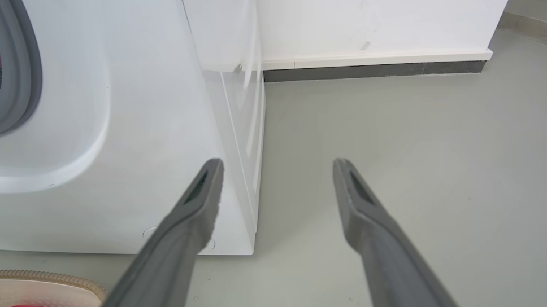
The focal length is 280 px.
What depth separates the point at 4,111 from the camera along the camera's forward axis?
27.3 centimetres

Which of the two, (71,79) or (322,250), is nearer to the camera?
(71,79)

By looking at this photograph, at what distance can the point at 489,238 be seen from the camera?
493 mm

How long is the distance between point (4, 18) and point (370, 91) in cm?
80.0

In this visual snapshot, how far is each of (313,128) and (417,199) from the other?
0.303 metres

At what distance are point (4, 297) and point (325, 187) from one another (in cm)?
57.5

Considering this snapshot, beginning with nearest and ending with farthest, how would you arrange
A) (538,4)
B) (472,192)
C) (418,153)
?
(472,192), (418,153), (538,4)

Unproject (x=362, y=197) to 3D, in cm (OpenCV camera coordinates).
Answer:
(2.9, 1.4, 9.0)

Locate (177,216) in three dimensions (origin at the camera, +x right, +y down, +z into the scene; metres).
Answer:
(-0.029, 0.019, 0.082)

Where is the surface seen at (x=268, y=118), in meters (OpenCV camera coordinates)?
(-0.015, -0.101, 0.786)

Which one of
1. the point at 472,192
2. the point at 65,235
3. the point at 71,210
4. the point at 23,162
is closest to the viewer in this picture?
the point at 23,162

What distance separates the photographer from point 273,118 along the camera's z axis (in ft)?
2.571

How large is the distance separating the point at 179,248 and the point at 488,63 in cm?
111.3

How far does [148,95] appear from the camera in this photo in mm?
237

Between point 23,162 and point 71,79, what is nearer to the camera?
point 71,79

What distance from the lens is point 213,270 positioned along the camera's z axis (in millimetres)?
502

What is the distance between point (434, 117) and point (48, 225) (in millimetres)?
856

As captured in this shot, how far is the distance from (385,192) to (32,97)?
0.587m

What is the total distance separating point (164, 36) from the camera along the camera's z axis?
0.199 m

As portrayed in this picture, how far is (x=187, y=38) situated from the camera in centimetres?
20.1

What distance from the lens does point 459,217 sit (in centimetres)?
52.7

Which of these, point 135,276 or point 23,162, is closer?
point 135,276

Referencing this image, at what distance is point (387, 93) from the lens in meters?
0.808
